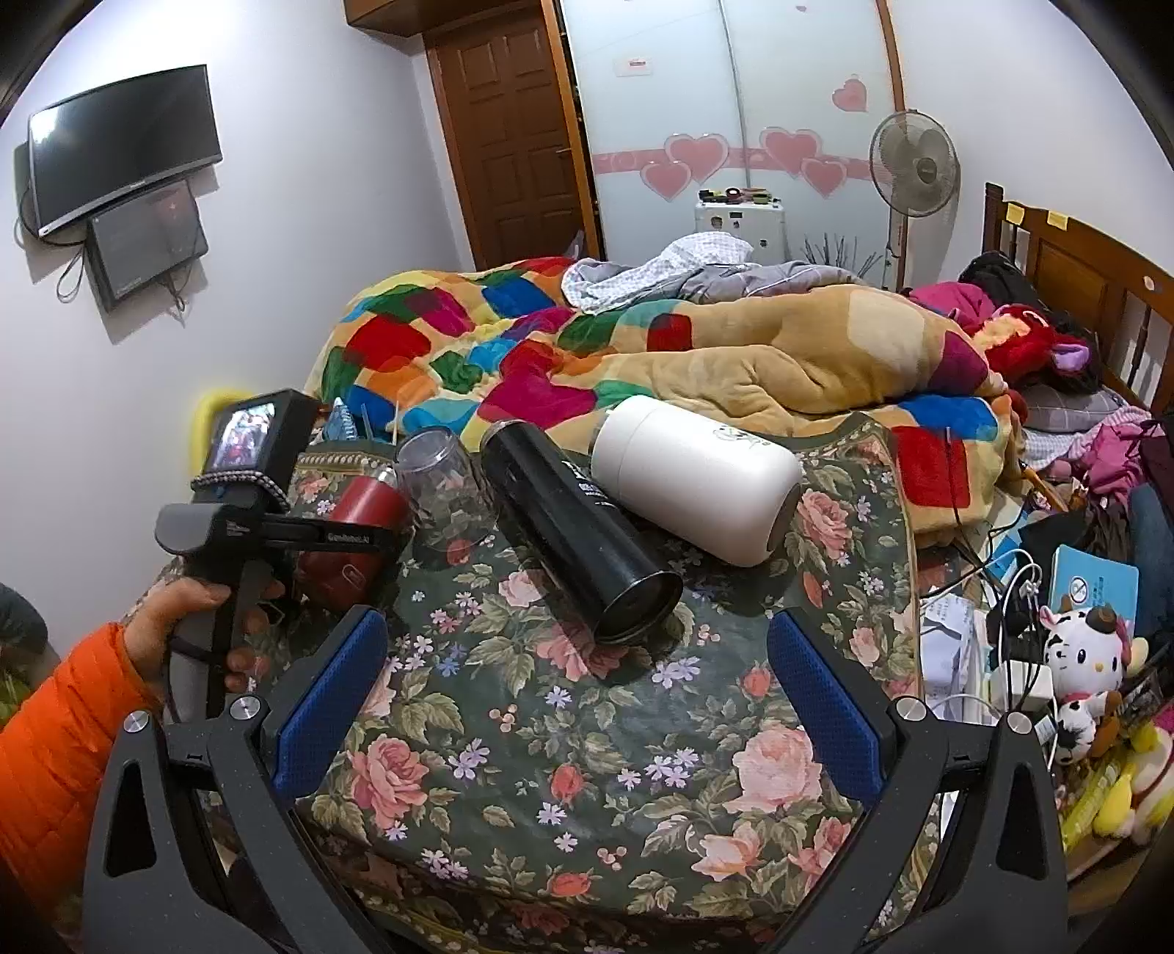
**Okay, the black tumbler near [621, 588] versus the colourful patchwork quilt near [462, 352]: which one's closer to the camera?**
the black tumbler

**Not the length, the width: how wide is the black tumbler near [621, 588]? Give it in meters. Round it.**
about 0.06m

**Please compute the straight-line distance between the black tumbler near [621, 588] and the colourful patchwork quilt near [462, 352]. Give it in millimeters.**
about 753mm

